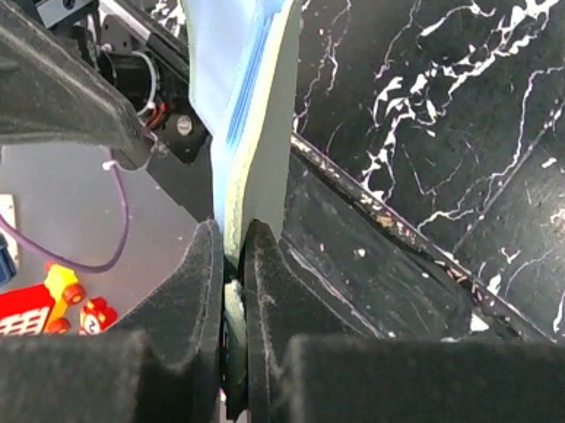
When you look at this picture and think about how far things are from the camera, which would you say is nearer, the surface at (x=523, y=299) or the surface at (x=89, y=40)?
The surface at (x=523, y=299).
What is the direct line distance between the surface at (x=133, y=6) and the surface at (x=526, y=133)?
Around 41.5cm.
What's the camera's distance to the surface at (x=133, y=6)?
Around 58.2cm.
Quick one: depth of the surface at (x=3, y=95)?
Around 15.3cm.
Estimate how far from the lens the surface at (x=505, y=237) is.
Around 38.0cm.
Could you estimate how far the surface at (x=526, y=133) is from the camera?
Around 36.3cm.
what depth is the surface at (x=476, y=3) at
Around 37.0cm.
